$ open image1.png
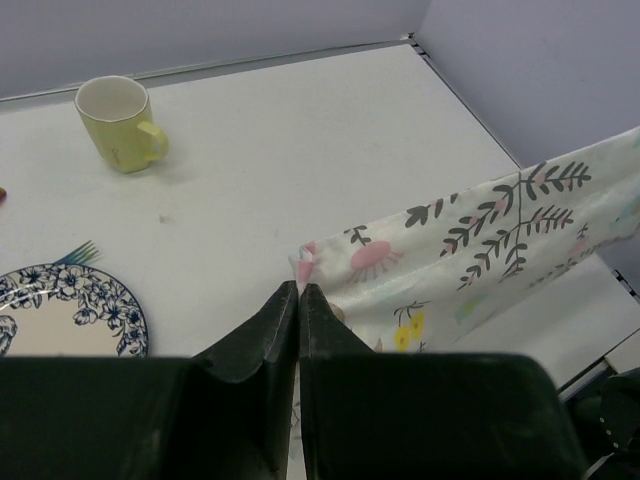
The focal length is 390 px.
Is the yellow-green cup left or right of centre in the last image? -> left
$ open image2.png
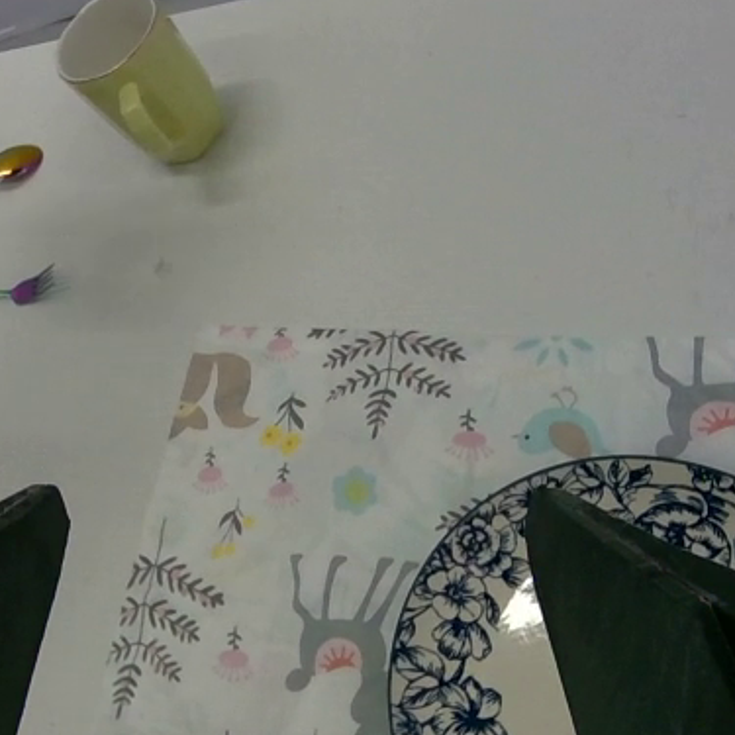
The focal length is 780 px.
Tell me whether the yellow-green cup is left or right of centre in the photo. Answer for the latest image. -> left
